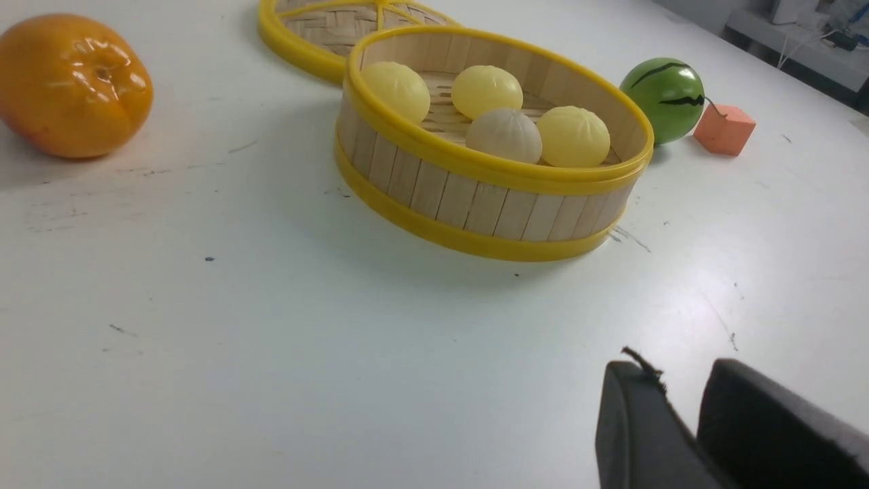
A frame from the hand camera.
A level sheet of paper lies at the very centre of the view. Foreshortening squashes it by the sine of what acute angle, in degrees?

About 37 deg.

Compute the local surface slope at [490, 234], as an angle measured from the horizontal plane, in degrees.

About 88 deg.

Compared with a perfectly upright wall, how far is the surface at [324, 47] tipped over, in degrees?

About 80 deg.

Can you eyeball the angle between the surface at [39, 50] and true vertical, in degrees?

About 49 deg.

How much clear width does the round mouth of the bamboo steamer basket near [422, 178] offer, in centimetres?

About 21 cm.

